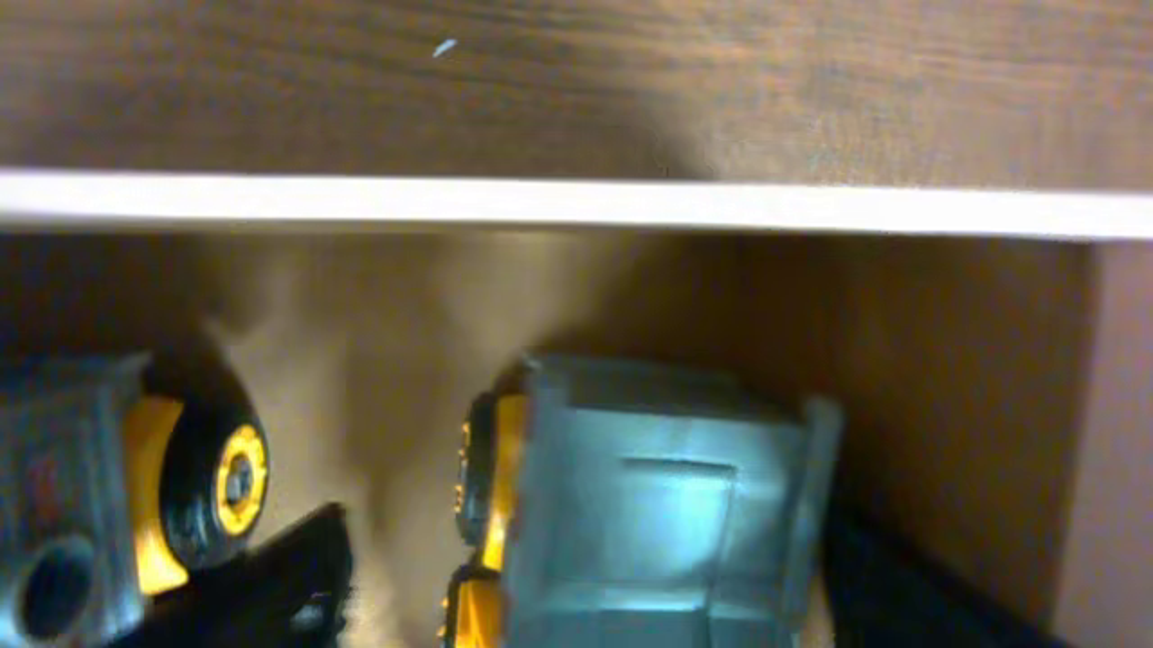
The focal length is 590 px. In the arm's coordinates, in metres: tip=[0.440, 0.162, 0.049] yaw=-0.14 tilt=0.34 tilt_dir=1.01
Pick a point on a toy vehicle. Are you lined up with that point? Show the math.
Toy vehicle: pixel (642, 488)
Spot straight below the gripper: (570, 536)
Error right in the image ≈ 0.008 m
Error up in the image ≈ 0.014 m
Image right, in the arm's axes = (cos(yaw), sin(yaw)) = (cos(-0.14), sin(-0.14)) = (0.990, -0.140)
Image up, in the arm's axes = (-sin(yaw), cos(yaw)) = (0.140, 0.990)
Move = error right × image right + error up × image up = 0.008 × (0.990, -0.140) + 0.014 × (0.140, 0.990) = (0.010, 0.013) m
New position = tip + move = (0.440, 0.162) + (0.010, 0.013) = (0.450, 0.175) m
Length of the move = √(0.010² + 0.013²) = 0.016 m
Lined up (within 0.02 m)? 0.016 < 0.02, so yes
